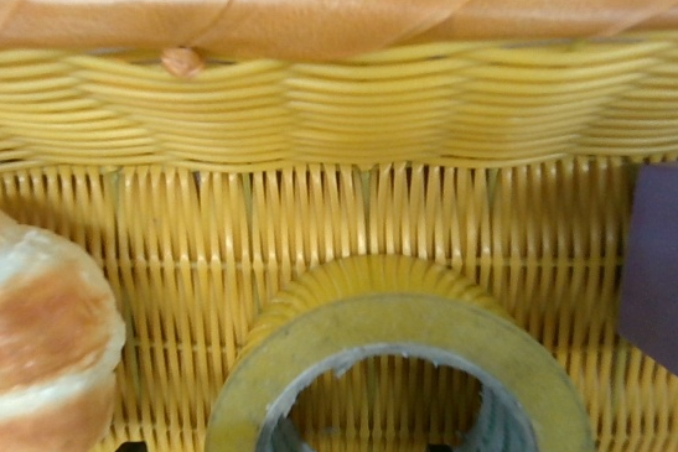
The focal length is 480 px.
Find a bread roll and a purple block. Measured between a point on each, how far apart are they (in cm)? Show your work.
Bread roll: at (15, 325), depth: about 13.3 cm
Purple block: at (673, 274), depth: about 14.2 cm
Offset in the image plane: about 19.1 cm
Depth offset = 14.2 - 13.3 = 0.9 cm
Distance = sqrt(offset in the image plane^2 + depth offset^2) = sqrt(19.1^2 + 0.9^2) = 19.1 cm
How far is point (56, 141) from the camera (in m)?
0.147
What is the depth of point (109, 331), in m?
0.152
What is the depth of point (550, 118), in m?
0.131
